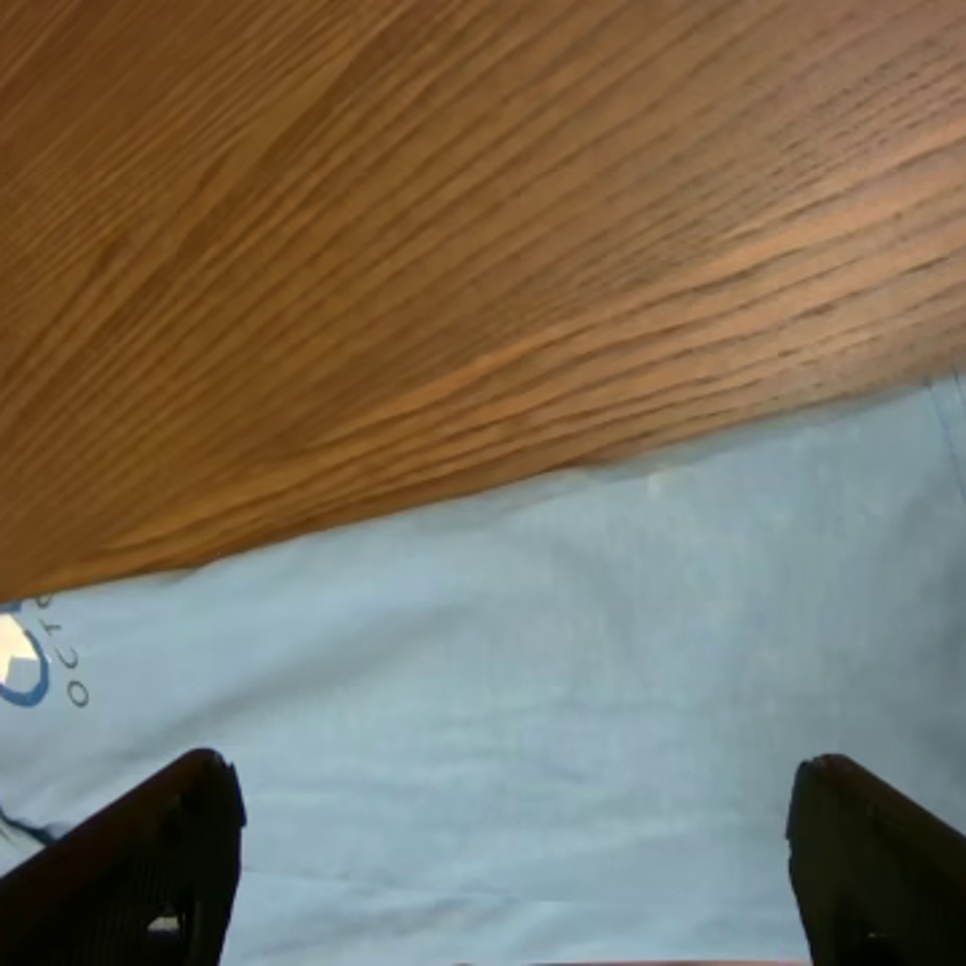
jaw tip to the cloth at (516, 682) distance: 220 mm.
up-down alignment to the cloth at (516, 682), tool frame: Down by 124 mm.
